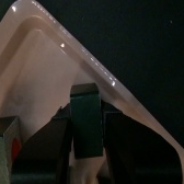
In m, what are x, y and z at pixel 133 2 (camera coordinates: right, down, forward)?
(0.035, -0.058, 0.151)

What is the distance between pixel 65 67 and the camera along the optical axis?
14.9 centimetres

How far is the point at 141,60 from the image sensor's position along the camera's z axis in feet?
0.52

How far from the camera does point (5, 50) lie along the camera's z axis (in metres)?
0.14

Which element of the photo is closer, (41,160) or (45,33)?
(41,160)

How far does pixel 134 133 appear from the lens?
0.09 meters

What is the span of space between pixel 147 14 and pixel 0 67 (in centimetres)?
13.1

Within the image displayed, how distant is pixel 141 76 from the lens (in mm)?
161

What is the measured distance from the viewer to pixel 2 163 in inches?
4.64

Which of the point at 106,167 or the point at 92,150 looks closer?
the point at 92,150

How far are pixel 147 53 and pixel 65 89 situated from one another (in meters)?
0.08

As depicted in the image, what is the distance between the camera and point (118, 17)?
151 millimetres

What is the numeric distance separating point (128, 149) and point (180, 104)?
4.32 inches

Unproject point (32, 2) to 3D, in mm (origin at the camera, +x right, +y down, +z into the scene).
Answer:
(-47, -53, 132)

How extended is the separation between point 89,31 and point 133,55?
4.3 cm

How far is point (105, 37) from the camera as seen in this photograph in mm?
152

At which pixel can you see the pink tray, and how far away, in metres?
[45,44], 0.144 metres

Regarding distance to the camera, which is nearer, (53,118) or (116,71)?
(53,118)
